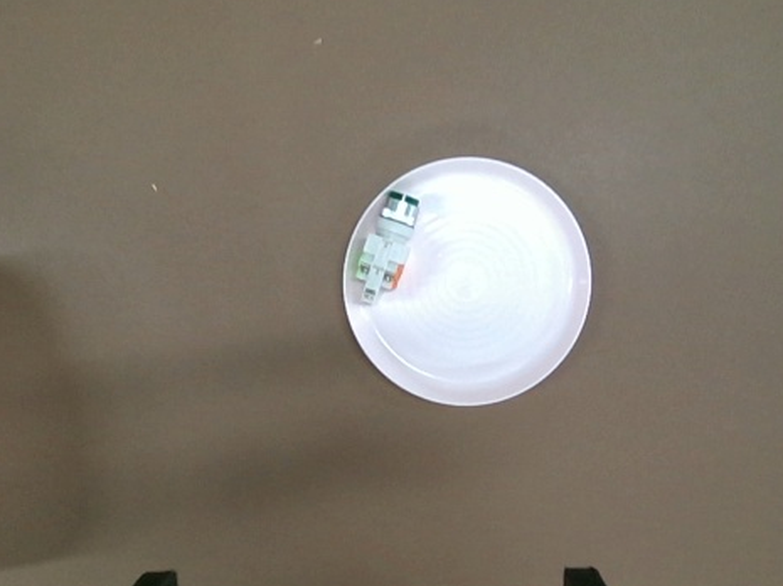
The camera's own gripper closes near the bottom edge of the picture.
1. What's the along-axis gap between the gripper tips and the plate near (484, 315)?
13.6 in
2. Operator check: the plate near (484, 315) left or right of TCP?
right
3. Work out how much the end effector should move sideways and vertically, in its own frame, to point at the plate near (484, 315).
right by 2.6 in; up by 1.7 in
